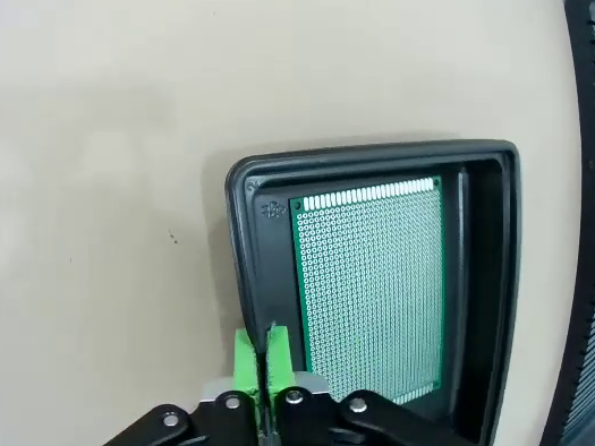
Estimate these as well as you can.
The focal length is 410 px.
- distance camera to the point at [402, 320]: 0.190 m
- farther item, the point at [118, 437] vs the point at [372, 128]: The point at [372, 128]
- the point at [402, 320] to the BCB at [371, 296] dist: 0.025 m
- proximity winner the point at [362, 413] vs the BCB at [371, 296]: The point at [362, 413]
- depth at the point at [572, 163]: 0.256 m
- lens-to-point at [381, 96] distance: 0.175 m
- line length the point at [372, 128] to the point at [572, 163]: 0.191 m
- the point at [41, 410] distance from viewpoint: 0.129 m
